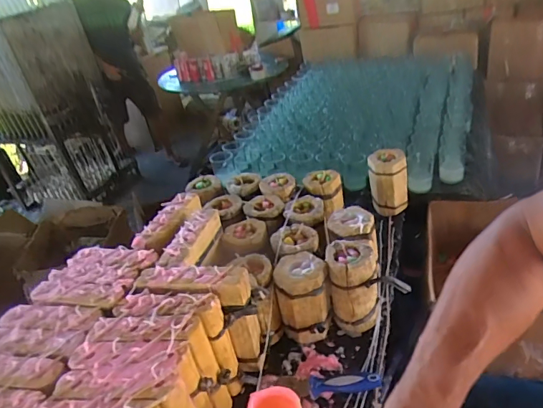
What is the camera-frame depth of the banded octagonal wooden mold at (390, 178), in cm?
113.7
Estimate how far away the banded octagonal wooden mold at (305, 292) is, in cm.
82.9
